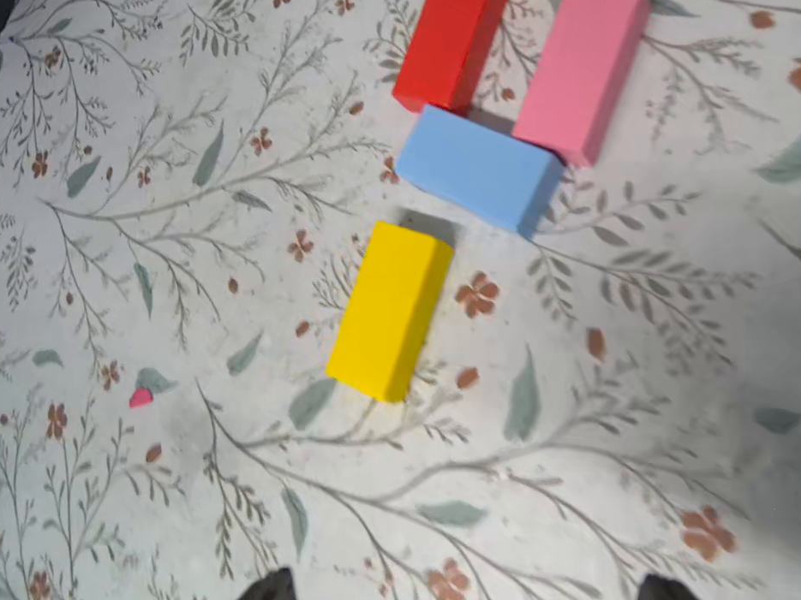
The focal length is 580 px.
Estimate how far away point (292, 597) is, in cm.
9.4
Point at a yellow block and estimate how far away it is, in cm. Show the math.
Pixel: (390, 311)
Opposite edges: (350, 300), (429, 326)
Span in the image = √((429 − 350)² + (326 − 300)²) = 83 px
True span ≈ 3.3 cm
Distance from the camera = focal length × true span ÷ span in the image = 580 × 3.3 ÷ 83 = 23.1 cm
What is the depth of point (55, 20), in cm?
40.1
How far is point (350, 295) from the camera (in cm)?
24.4
